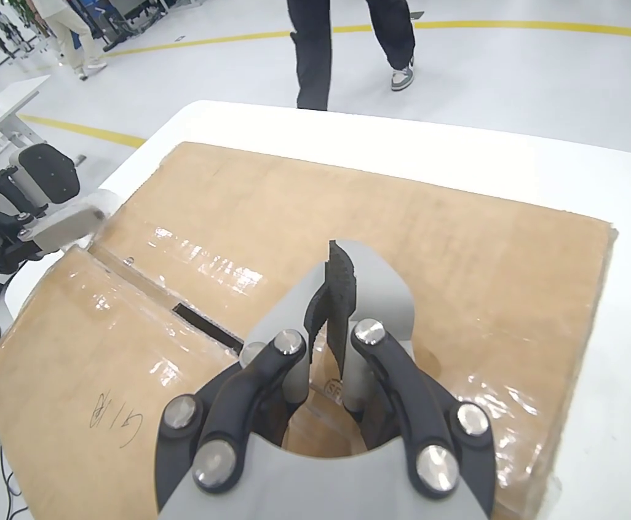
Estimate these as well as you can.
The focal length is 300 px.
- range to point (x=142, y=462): 12.3 centimetres
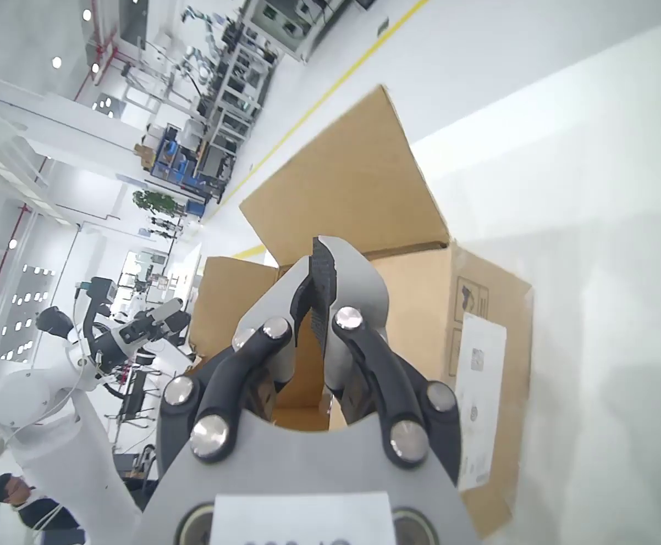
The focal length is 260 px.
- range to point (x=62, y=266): 548.8 centimetres
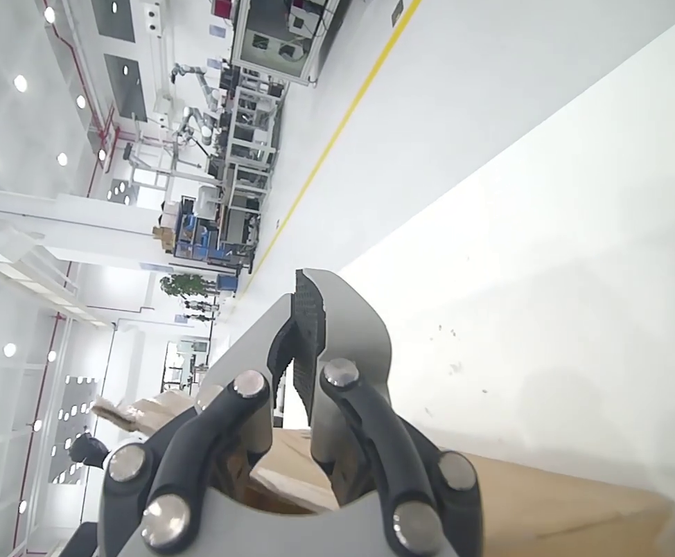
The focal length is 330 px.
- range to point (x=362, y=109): 217.8 centimetres
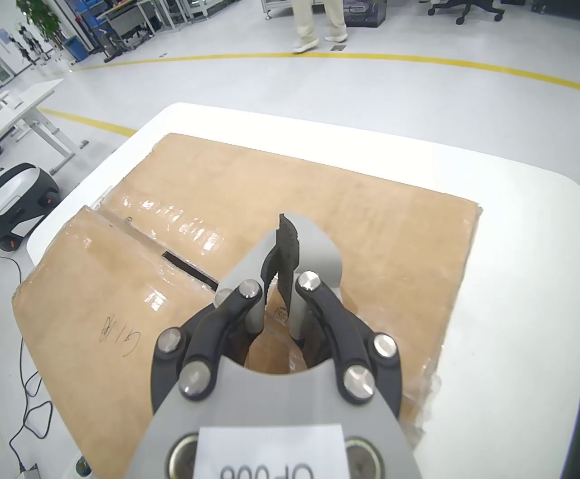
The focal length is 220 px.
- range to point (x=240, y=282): 9.0 centimetres
